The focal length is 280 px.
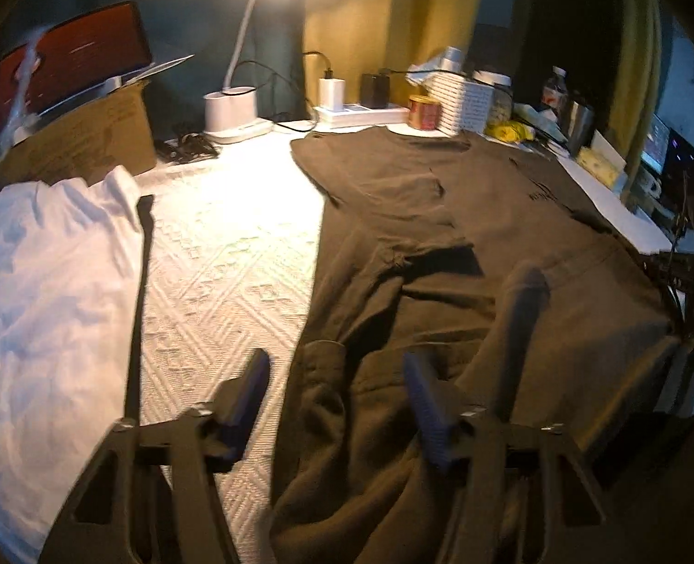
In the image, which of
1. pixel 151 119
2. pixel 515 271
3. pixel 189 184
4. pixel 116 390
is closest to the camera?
pixel 116 390

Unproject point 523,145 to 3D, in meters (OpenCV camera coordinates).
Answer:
(0.387, -0.298, 0.478)

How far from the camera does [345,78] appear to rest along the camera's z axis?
41.4 centimetres

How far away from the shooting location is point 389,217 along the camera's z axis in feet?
0.770

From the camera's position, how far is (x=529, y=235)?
24.9 cm

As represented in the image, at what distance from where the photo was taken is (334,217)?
231 millimetres

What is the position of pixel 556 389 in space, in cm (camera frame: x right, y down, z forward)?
(12.8, 6.4, 12.7)

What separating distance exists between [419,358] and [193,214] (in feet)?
0.757

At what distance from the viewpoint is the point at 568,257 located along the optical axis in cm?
22.9

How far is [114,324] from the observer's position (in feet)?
0.431

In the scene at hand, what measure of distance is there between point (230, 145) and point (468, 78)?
428 millimetres

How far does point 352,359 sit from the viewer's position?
0.147 meters

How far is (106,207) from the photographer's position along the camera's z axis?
0.188 m

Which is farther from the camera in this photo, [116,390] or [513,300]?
[513,300]

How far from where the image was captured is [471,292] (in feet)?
0.618

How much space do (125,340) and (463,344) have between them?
0.675ft

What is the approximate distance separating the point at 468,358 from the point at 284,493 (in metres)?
0.124

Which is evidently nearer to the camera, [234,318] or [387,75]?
[234,318]

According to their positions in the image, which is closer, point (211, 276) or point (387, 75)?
point (211, 276)

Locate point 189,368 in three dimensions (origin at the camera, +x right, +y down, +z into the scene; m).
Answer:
(-0.089, 0.049, 0.137)

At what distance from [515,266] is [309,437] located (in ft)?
0.673

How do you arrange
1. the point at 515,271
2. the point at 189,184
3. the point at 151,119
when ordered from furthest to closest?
the point at 151,119 > the point at 189,184 > the point at 515,271

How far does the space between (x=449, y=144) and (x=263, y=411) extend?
1.418ft
